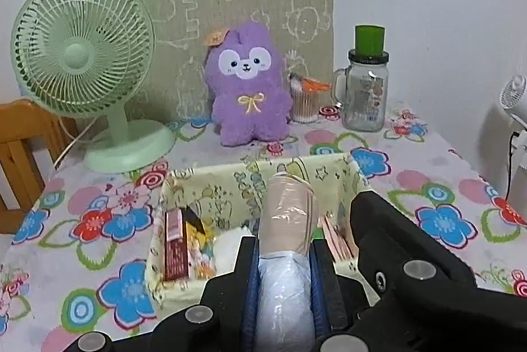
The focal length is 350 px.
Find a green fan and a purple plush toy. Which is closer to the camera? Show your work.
Green fan: at (82, 37), depth ≈ 38.2 cm
Purple plush toy: at (243, 71), depth ≈ 57.6 cm
Comparison: 38.2 < 57.6
Closer: green fan
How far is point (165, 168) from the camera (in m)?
0.54
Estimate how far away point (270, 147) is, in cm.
58.6
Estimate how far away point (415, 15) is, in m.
0.67
